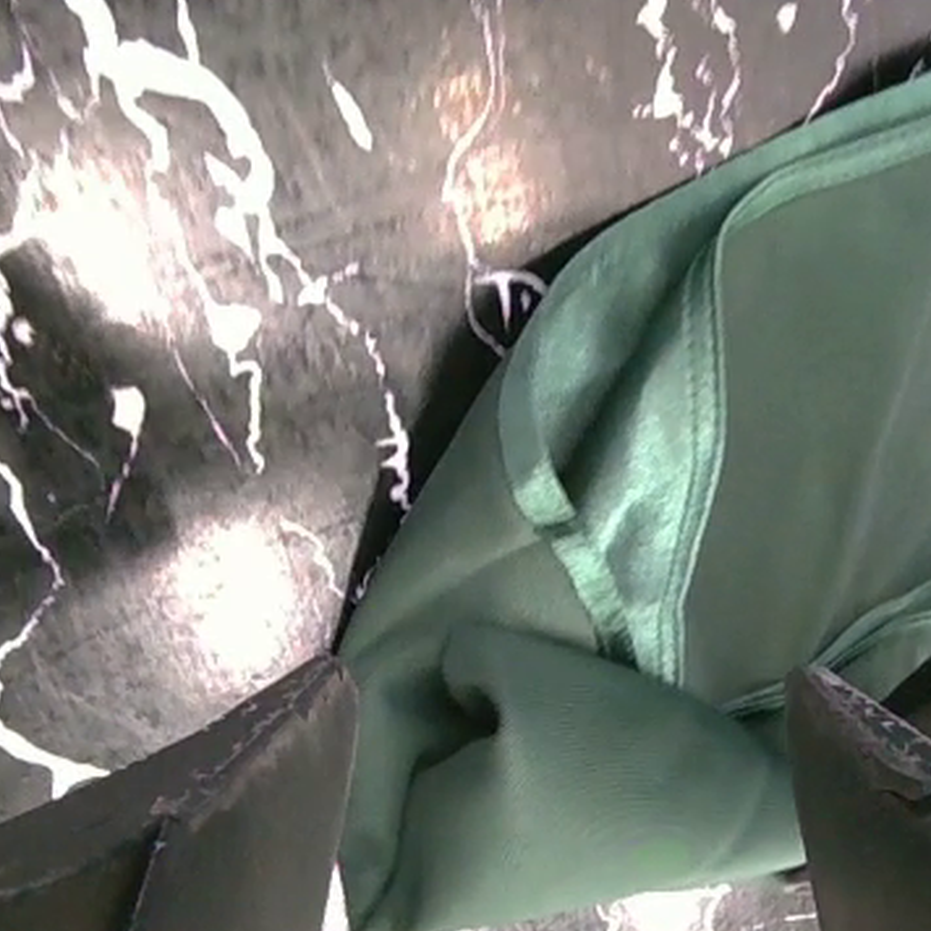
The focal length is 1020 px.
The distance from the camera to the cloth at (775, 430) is 249 mm.
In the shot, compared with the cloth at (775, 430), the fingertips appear lower.
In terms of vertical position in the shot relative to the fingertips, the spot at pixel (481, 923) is further down.
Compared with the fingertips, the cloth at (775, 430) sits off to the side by 47 mm right.
